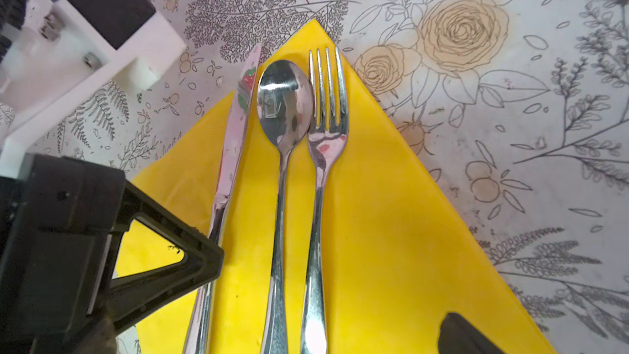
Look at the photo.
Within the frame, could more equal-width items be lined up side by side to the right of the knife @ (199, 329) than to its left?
yes
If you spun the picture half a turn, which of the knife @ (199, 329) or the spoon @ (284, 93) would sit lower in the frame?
the spoon
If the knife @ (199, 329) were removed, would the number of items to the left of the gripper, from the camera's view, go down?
yes
